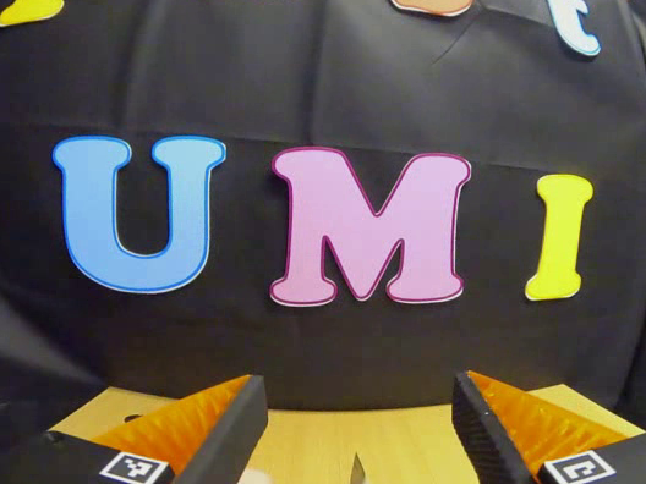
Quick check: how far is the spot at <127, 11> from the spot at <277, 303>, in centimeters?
74.3
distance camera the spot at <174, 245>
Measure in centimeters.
67.7
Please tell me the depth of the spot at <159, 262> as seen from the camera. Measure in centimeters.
68.2
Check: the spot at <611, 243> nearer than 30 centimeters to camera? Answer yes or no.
No.
